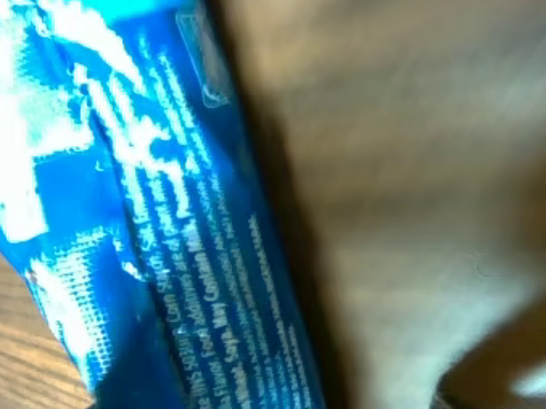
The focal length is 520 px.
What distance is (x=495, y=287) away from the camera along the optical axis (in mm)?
85

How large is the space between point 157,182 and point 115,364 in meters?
0.03

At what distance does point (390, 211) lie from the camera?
0.299ft

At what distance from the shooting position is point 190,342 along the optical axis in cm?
8.1

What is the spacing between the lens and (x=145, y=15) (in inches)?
2.92

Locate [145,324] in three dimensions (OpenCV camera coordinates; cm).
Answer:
(-1.9, 1.8, 7.8)

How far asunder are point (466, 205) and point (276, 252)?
3.2cm

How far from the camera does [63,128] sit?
7.3 cm

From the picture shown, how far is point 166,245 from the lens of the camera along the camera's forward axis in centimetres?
7.8

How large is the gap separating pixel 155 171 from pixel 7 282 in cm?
11.7

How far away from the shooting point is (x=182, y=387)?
0.08m

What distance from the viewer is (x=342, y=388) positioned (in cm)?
10.9

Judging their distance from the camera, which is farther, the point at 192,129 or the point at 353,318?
the point at 353,318

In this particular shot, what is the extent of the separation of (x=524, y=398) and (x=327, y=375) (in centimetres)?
3.9

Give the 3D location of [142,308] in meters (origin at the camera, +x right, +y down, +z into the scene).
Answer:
(-0.019, 0.016, 0.078)

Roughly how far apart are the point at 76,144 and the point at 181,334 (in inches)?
1.26

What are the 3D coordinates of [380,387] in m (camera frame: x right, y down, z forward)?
(0.022, 0.037, 0.104)

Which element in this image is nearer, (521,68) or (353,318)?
(521,68)

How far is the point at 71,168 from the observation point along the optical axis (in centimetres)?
7.4

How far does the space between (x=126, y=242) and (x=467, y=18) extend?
59mm

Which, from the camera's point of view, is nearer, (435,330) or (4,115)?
(4,115)
